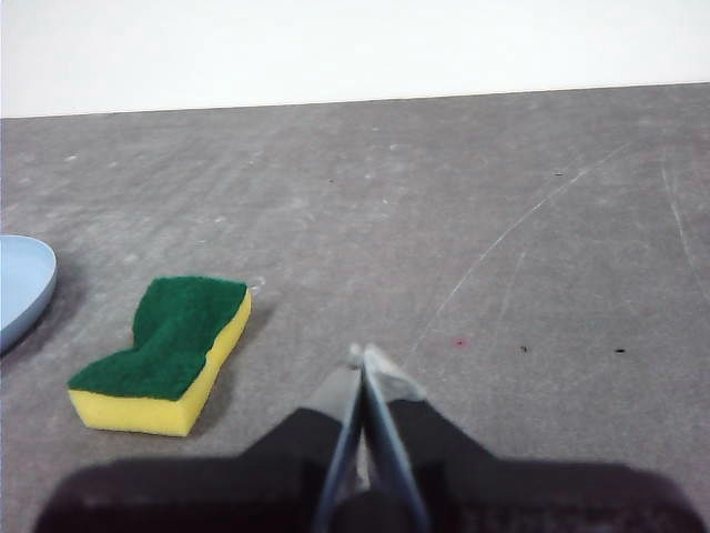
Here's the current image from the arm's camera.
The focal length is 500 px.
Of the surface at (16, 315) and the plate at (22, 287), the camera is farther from the plate at (22, 287).
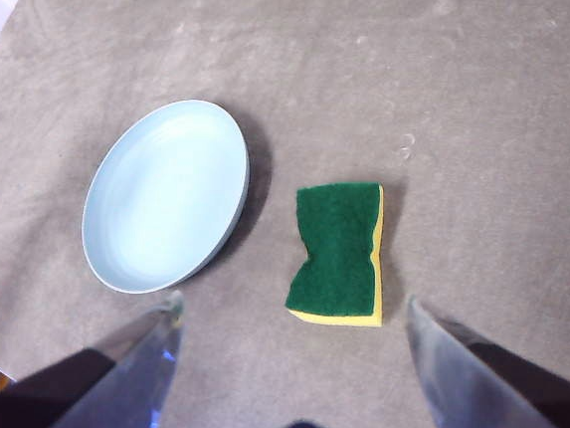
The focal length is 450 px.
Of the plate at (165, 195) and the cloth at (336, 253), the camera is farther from the plate.
